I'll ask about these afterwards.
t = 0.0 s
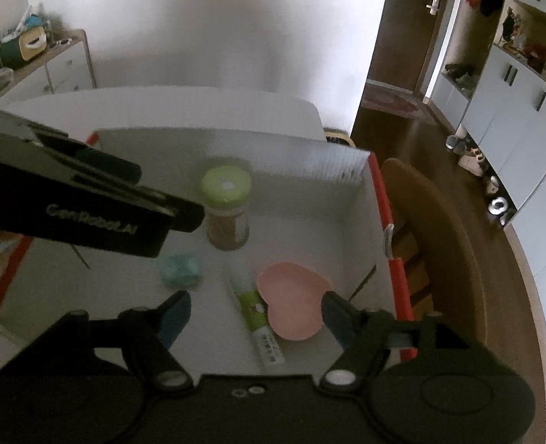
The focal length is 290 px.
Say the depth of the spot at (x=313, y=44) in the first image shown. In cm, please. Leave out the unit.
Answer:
102.2
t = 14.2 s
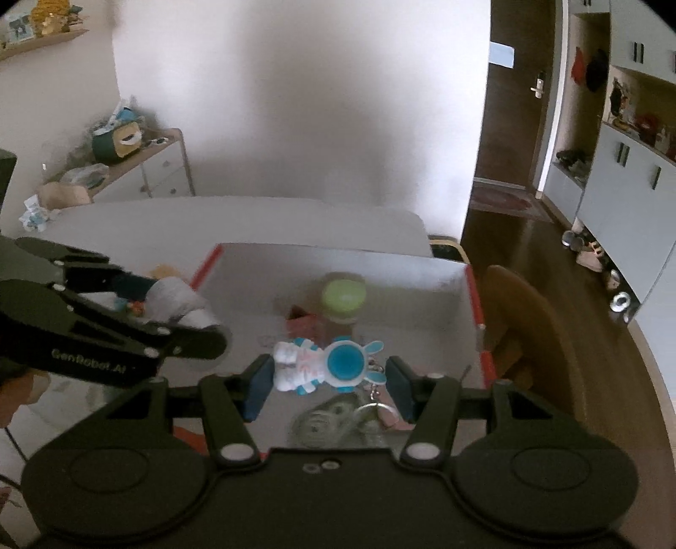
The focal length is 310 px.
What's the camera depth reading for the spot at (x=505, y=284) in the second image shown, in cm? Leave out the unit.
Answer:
43.4
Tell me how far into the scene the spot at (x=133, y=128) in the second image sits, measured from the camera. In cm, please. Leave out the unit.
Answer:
97.3
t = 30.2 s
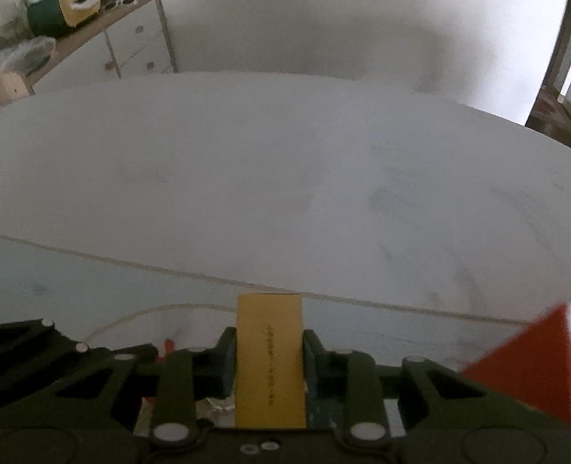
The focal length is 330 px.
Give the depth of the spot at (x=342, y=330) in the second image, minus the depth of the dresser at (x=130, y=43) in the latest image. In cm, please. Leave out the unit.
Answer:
-46.4
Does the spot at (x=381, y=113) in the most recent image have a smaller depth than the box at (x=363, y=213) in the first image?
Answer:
No
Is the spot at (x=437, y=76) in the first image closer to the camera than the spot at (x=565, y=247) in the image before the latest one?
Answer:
No
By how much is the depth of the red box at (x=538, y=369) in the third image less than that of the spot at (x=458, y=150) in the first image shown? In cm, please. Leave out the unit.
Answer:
188.2
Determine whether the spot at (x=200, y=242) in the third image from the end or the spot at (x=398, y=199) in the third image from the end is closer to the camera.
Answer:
spot at (x=200, y=242) in the third image from the end
